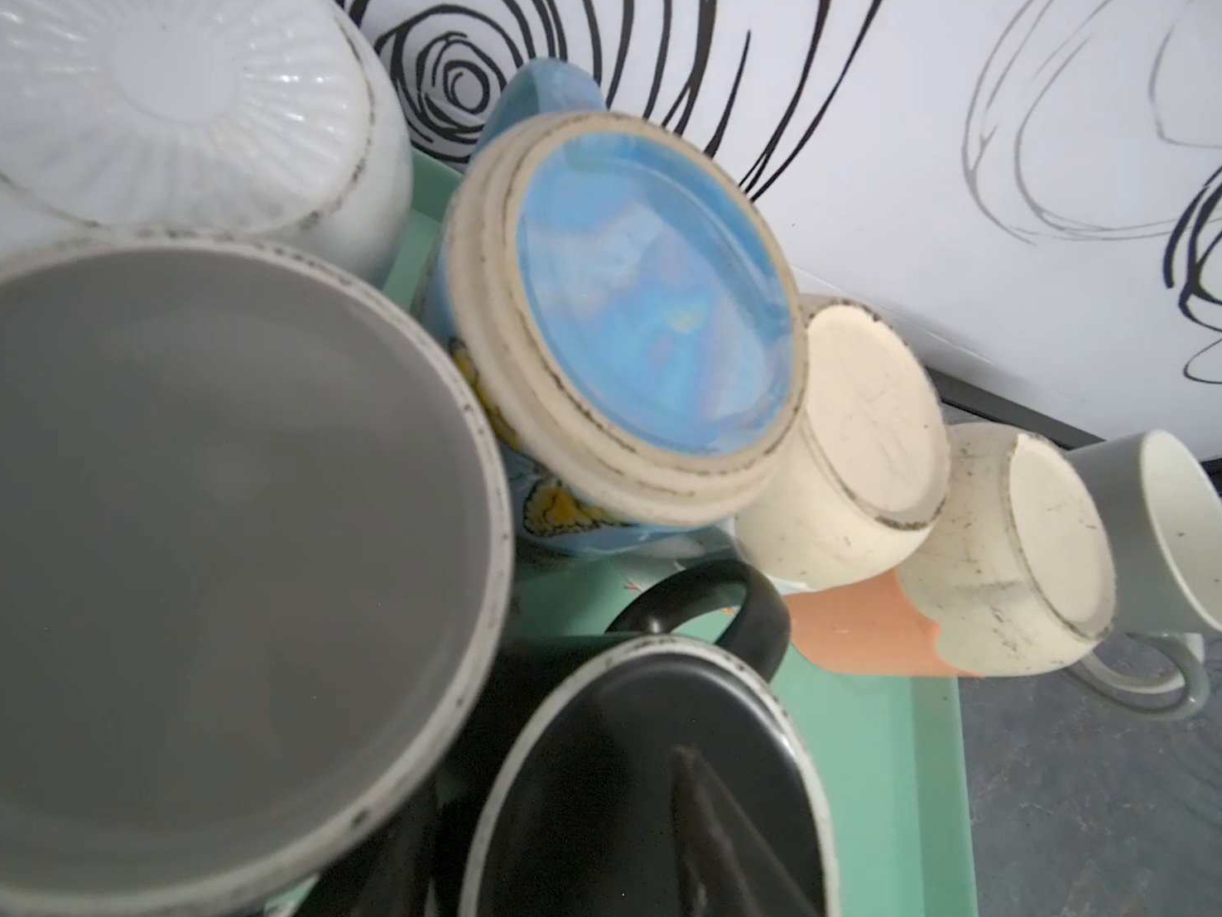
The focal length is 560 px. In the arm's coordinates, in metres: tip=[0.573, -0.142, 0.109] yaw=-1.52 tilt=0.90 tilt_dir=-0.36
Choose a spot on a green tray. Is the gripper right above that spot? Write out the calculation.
Green tray: pixel (878, 727)
Going straight down, the gripper lands at: (556, 770)
Offset right in the image ≈ 0.216 m
Offset up in the image ≈ -0.011 m (as if seen from straight overhead; perspective puts the point's pixel above the landing spot)
Image right, in the arm's axes = (cos(yaw), sin(yaw)) = (cos(-1.52), sin(-1.52)) = (0.051, -0.999)
Image up, in the arm's axes = (-sin(yaw), cos(yaw)) = (0.999, 0.051)
Move = offset right × image right + offset up × image up = 0.216 × (0.051, -0.999) + (-0.011) × (0.999, 0.051) = (0.000, -0.216) m
Goal = tip + move = (0.573, -0.142) + (0.000, -0.216) = (0.573, -0.358) m
Length of the move = √(0.000² + (-0.216)²) = 0.216 m
Lined up (within 0.02 m)? 0.216 ≥ 0.02, so no
